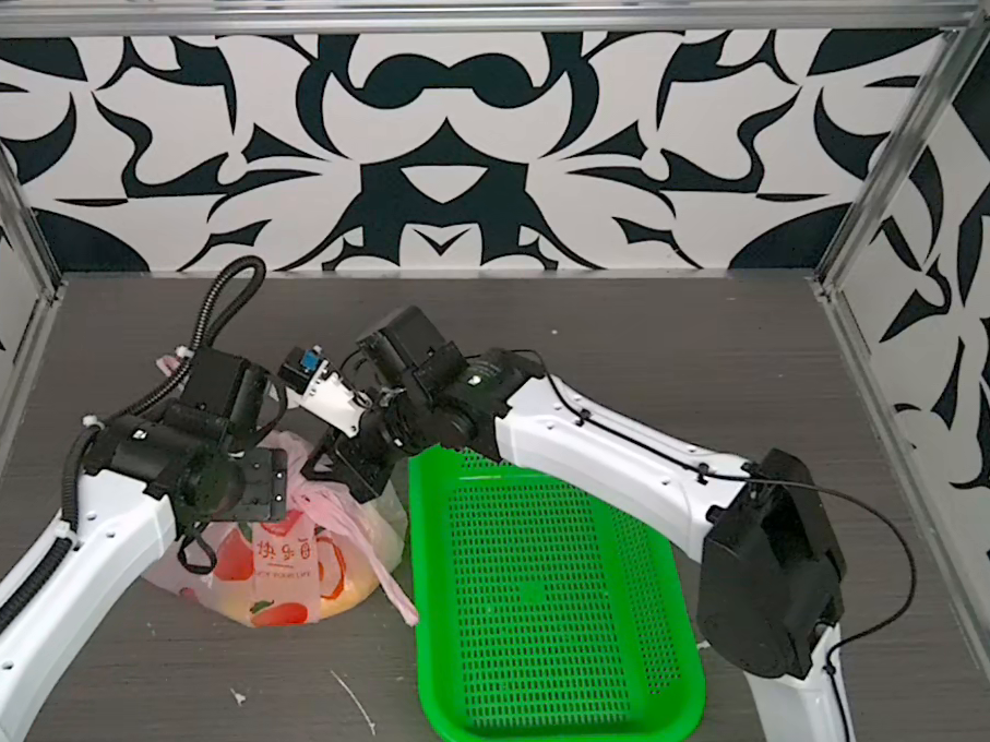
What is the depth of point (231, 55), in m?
1.02
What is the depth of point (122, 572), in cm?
52.3
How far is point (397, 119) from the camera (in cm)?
109.1
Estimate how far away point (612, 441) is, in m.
0.58
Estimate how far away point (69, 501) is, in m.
0.51
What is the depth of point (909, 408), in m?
1.11
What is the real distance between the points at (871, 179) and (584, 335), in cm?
44.8
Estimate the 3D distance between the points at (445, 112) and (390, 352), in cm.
50.0
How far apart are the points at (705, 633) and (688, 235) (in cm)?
79.7
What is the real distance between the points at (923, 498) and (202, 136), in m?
1.05
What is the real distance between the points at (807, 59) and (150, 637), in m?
1.04
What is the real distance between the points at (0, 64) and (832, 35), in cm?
102.2
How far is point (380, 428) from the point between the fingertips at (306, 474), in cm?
13.3
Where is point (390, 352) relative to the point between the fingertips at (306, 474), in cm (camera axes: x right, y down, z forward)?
8.8, -12.2, -13.6
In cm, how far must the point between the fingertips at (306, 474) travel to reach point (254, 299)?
21.1
